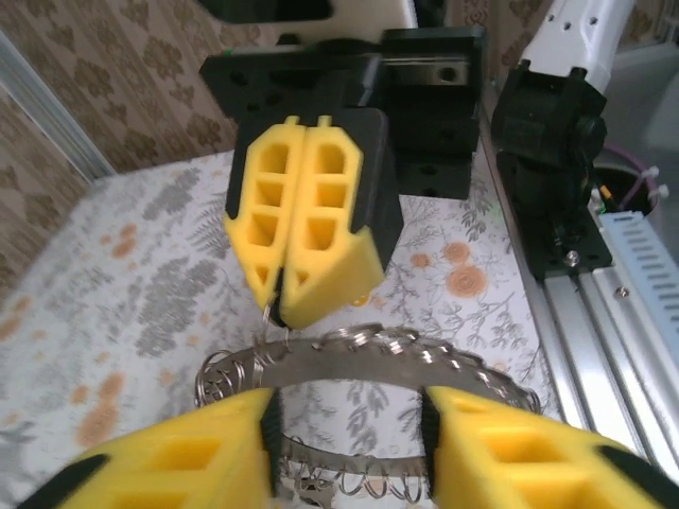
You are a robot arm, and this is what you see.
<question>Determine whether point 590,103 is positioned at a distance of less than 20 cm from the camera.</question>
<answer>no</answer>
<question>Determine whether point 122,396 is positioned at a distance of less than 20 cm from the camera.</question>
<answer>no</answer>
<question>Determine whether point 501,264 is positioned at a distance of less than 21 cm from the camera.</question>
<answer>no</answer>
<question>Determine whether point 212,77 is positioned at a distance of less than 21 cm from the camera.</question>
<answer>yes</answer>
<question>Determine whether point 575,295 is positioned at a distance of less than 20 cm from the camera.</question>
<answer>no</answer>
